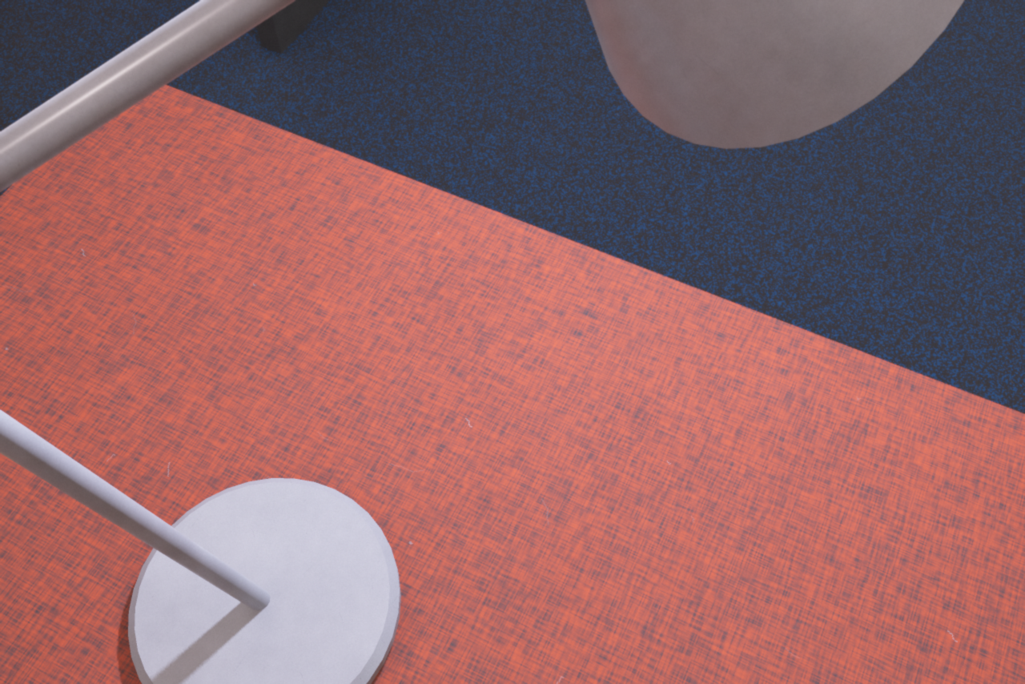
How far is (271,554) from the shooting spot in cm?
56.4

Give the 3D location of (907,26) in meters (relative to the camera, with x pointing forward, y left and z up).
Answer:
(0.271, -0.106, 0.084)

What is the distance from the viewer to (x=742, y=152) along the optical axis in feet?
5.740

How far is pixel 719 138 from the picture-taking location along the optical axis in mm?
314

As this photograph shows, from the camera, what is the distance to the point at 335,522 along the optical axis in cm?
57.4

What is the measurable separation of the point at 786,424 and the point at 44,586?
446 millimetres

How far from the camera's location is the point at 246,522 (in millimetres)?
574

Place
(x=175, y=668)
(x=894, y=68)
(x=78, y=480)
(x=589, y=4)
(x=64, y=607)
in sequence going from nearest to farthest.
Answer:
(x=894, y=68), (x=589, y=4), (x=78, y=480), (x=175, y=668), (x=64, y=607)

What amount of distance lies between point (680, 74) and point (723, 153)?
150.5 cm

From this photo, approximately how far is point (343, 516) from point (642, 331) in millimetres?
227

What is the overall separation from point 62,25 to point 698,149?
121.5cm

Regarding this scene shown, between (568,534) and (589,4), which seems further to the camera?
(568,534)

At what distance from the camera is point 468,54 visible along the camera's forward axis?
1.880 m

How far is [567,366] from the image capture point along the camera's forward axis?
2.133 ft

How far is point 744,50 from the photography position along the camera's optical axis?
279 mm

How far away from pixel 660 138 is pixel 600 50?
9.58 inches

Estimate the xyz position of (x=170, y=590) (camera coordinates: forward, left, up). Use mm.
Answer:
(552, 186, -135)

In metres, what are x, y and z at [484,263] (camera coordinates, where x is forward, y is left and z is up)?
(0.694, 0.019, 0.053)

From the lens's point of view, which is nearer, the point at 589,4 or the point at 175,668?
the point at 589,4

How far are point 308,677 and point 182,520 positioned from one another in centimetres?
11.9

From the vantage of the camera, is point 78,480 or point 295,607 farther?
point 295,607

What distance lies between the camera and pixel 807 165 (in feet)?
5.688

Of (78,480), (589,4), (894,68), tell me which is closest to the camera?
(894,68)
